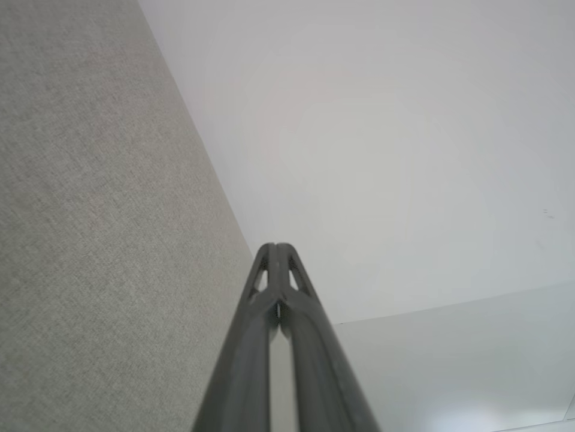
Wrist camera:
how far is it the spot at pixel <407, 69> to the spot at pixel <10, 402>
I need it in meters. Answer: around 0.640 meters
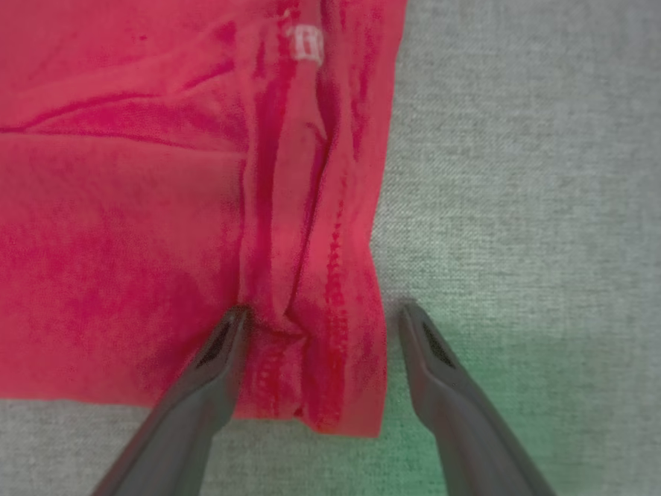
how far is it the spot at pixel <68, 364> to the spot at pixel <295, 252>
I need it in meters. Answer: around 0.068 meters
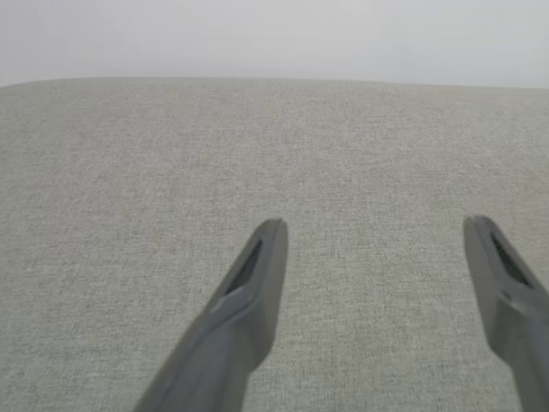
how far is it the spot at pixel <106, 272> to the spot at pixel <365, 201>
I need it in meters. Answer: around 0.147 meters
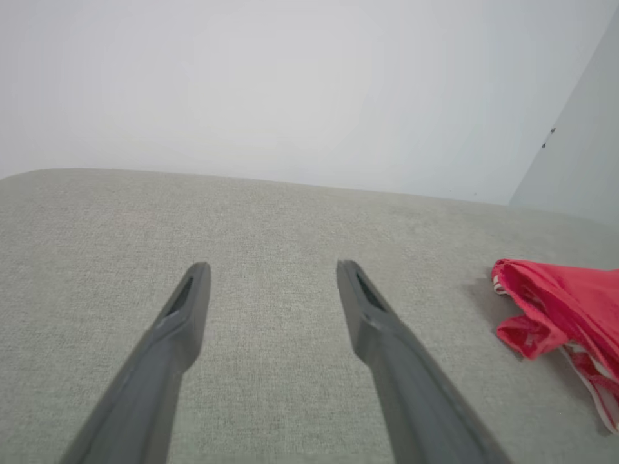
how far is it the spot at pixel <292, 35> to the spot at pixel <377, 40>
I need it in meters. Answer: around 0.160 meters
